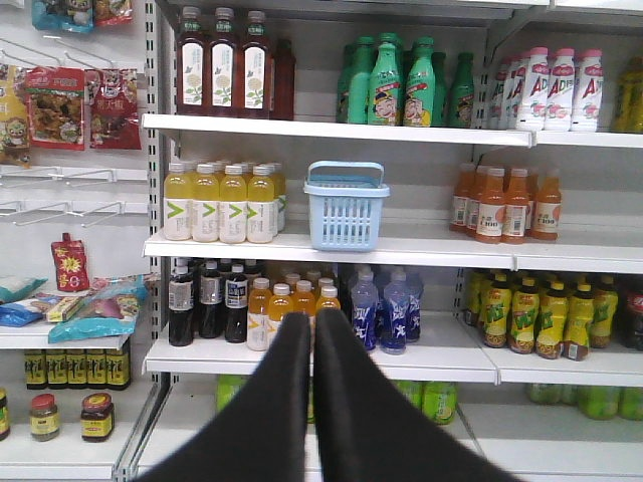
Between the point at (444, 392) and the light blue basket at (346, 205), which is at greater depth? I'd go with the point at (444, 392).
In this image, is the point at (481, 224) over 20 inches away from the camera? Yes
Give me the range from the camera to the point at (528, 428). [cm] Close to 141 centimeters.
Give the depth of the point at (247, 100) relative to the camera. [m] Looks like 1.13 meters.
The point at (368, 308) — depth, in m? 1.26 meters or so.
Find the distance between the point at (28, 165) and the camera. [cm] Roughly 139 centimeters.
